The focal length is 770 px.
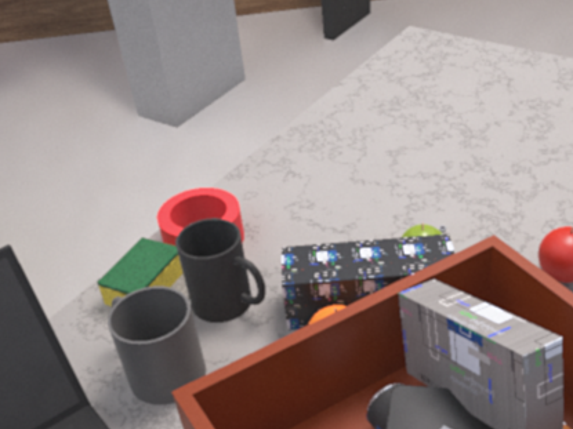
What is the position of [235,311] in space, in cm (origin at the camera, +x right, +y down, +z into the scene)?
(-6.1, 11.7, 92.4)

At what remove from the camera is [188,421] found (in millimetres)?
671

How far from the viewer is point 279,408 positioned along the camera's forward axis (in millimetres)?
760

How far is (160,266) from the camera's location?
963 mm

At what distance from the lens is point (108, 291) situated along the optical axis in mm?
952

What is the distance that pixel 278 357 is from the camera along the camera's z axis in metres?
0.720

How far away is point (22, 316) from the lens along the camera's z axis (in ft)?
2.546

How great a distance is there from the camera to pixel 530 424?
62.8cm

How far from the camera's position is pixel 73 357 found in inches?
35.68

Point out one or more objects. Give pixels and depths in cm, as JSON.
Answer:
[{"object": "mug", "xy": [217, 275], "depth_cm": 88.4}, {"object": "box", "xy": [485, 360], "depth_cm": 65.5}]
